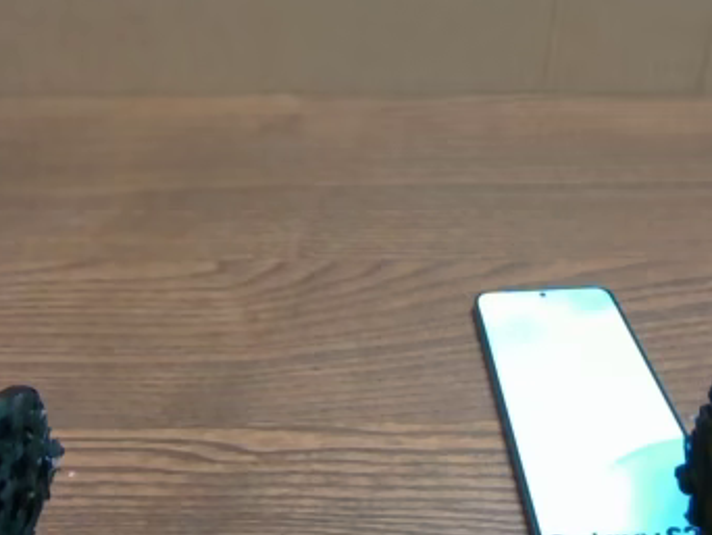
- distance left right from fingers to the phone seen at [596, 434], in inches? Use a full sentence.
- Centering the tool tip on the phone seen at [596, 434] calls for a sideways translation of 3.6in to the right.
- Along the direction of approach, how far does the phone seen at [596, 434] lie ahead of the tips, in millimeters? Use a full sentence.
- Moving straight along its axis, the tool tip reaches the level of the phone seen at [596, 434] after 139mm.
